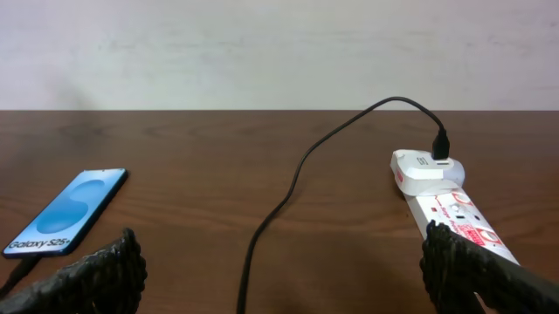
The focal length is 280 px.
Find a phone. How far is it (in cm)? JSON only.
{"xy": [51, 235], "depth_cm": 31.8}
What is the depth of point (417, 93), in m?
0.577
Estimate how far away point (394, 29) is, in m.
0.521
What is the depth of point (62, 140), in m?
0.546
